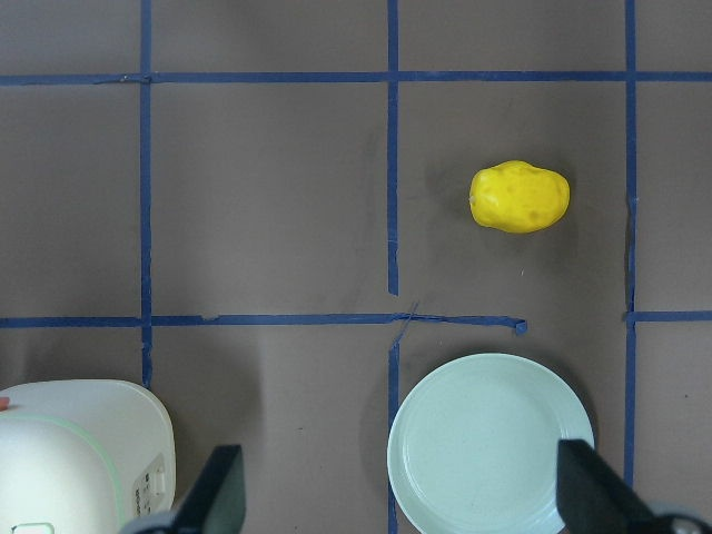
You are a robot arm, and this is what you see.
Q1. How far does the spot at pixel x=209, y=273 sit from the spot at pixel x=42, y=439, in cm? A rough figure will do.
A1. Estimated: 21cm.

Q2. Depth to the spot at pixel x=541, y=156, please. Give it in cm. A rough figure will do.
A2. I'd say 51cm.

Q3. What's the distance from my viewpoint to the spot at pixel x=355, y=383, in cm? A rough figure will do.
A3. 51cm, roughly.

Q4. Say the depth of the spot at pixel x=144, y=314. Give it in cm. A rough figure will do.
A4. The spot at pixel x=144, y=314 sits about 51cm away.

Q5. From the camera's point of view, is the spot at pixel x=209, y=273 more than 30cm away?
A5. yes

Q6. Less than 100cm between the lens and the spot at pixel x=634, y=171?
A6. yes

